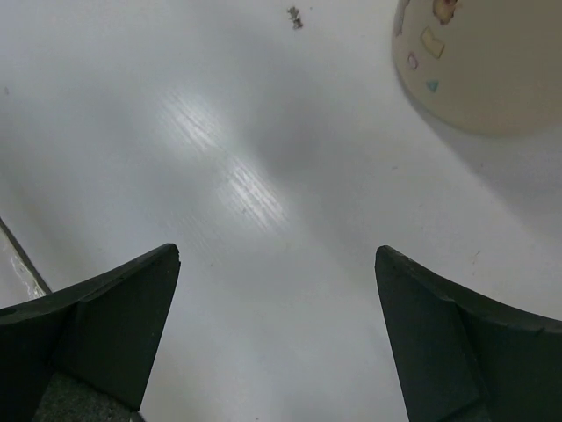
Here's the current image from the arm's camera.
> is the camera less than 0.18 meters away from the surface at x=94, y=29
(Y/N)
N.
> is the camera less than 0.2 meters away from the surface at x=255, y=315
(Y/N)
N.
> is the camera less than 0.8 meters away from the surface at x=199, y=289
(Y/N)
Y.
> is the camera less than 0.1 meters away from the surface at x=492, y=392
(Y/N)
Y.
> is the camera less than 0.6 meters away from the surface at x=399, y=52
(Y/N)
Y.
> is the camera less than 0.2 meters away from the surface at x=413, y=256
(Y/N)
N.
